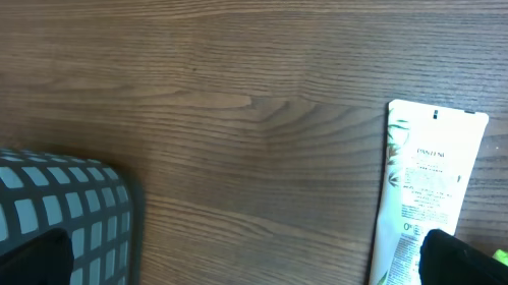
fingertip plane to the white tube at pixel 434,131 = 18 centimeters
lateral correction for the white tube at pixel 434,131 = Right
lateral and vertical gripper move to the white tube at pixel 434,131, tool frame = 16 centimeters to the right and 5 centimeters down
